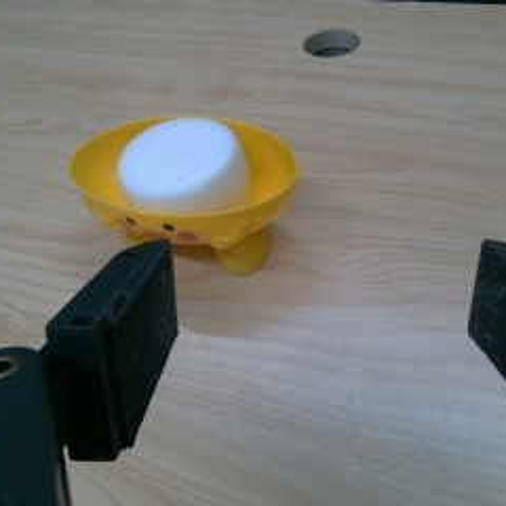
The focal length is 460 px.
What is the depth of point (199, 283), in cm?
25.5
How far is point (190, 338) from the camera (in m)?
0.23
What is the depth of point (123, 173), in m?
0.23
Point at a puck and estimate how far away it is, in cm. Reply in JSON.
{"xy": [184, 163], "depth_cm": 22.2}
